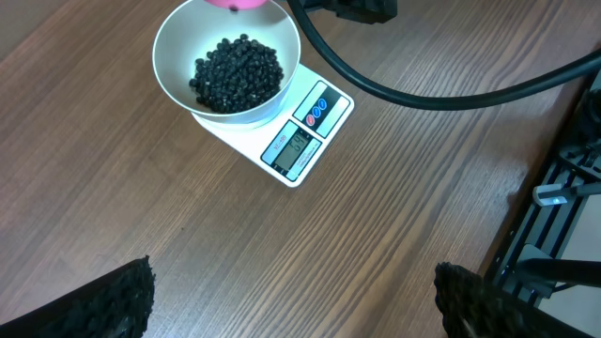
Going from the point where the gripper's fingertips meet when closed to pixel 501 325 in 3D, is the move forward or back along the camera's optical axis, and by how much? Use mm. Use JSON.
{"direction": "back", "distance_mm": 26}

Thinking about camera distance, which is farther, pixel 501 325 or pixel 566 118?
pixel 566 118

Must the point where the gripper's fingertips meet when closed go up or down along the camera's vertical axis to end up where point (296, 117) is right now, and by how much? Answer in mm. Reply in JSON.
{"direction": "up", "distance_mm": 104}

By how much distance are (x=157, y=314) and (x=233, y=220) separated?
0.474ft

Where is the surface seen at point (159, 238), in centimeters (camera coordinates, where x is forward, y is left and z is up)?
(39.1, 18.4, -8.9)

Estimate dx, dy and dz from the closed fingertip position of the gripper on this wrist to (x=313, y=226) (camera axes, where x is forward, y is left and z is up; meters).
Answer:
(0.303, -0.016, -0.040)

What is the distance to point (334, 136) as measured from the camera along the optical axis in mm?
428

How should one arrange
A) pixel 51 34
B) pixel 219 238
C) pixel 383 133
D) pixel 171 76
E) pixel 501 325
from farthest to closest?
pixel 51 34 > pixel 383 133 > pixel 219 238 > pixel 171 76 > pixel 501 325

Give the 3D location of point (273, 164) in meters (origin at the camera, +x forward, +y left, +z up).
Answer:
(0.395, 0.036, 0.007)

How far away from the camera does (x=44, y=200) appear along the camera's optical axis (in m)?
0.400

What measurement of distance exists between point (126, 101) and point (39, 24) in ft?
0.643

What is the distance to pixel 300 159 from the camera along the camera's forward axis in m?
0.401

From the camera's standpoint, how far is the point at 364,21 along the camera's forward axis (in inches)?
9.94

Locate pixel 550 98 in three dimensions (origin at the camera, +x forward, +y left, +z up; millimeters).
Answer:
(449, -371, 107)

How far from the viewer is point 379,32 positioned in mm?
471

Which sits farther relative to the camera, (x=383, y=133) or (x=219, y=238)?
(x=383, y=133)

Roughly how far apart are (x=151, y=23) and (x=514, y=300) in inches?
21.70

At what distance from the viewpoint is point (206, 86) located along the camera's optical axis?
0.393m

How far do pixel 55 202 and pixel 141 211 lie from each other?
4.57 inches

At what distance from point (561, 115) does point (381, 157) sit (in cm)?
27.8

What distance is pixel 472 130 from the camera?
43.5cm

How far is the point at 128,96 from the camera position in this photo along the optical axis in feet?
1.438

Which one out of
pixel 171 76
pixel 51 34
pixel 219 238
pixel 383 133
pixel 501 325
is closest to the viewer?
pixel 501 325

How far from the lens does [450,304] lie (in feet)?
0.304

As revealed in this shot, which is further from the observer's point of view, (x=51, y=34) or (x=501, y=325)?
(x=51, y=34)

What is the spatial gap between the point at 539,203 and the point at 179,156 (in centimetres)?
47.9

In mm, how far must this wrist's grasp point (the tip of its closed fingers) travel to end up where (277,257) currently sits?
304
